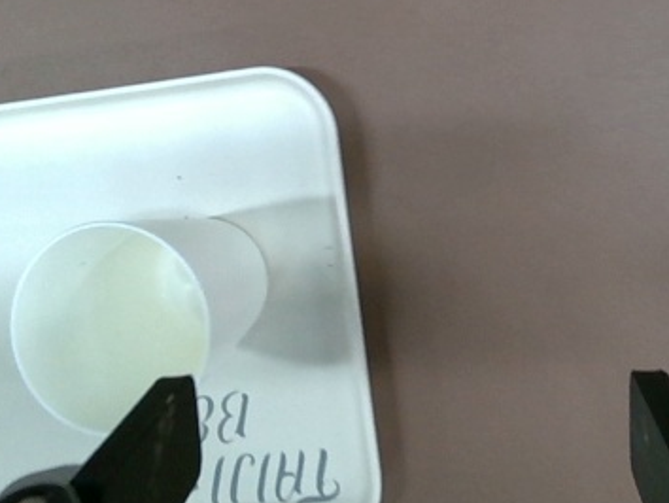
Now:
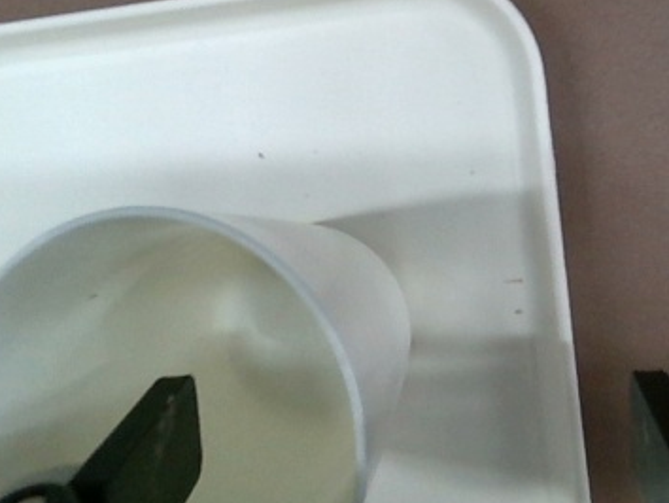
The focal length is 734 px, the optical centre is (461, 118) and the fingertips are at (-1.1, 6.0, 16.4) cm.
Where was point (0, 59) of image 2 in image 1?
[15, 120]
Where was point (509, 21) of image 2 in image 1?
[317, 103]
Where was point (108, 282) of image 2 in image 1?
[91, 255]
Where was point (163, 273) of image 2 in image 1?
[123, 247]
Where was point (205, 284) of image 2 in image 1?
[148, 252]
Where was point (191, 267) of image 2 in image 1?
[139, 245]
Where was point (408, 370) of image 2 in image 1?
[267, 299]
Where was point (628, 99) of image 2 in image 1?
[391, 141]
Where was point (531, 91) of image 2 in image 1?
[330, 141]
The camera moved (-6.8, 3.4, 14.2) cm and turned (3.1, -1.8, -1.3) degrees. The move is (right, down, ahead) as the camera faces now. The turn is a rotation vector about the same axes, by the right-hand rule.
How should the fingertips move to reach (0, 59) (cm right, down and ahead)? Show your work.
Same point in image 1: (15, 120)
Lens distortion: small
With the camera's turn undone = (15, 120) rotated by (-3.1, 1.8, 1.3) degrees = (45, 150)
Disparity in y = 150 - 59 = 91 px
Pixels from centre = 150 - 118 = 32 px
Depth = (focal length · move down - pixels from centre · move ahead) / disparity = (734 · 3.4 - 32 · 14.2) / 91 = (2495.6 - 454.4) / 91 = 2041.2 / 91 = 22.4 cm
Right of the camera ≈ -14.2 cm
Down from the camera ≈ -1.8 cm
Offset = (right, down, depth) - fingertips = (-14.2, -1.8, 22.4) - (-1.1, 6.0, 16.4) = (-13.1, -7.8, 6.0) cm
Between the fingers? no
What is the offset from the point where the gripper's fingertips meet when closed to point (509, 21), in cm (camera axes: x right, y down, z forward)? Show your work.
Same point in image 1: (317, 103)
Lens distortion: small
With the camera's turn undone = (317, 103) rotated by (-3.1, 1.8, 1.3) degrees = (341, 140)
Disparity in x = 341 - 509 = -168 px
Pixels from centre = 341 - 461 = -120 px
Depth = (focal length · move right - pixels from centre · move ahead) / disparity = (734 · (-6.8) - (-120) · 14.2) / (-168) = (-4991.2 - (-1704)) / (-168) = -3287.2 / (-168) = 19.6 cm
Right of the camera = (x - centre x) · depth / focal length = (509 - 461) · 19.6 / 734 = 1.3 cm
Down from the camera = (y - centre y) · depth / focal length = (21 - 118) · 19.6 / 734 = -2.6 cm
Offset = (right, down, depth) - fingertips = (1.3, -2.6, 19.6) - (-1.1, 6.0, 16.4) = (2.4, -8.6, 3.2) cm
Between the fingers? no
